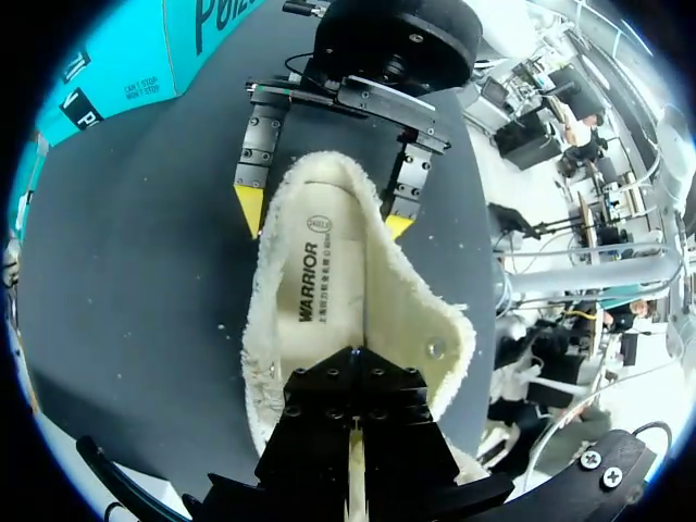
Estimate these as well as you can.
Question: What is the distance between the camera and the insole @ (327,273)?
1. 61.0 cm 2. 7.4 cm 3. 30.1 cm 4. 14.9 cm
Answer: 4

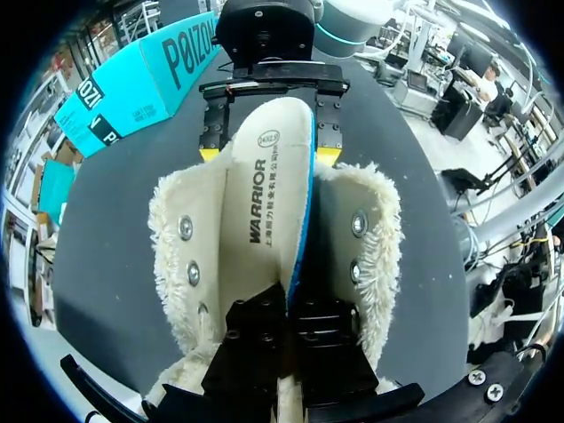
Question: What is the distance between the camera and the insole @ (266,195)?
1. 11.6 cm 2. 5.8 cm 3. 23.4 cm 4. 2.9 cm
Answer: 1

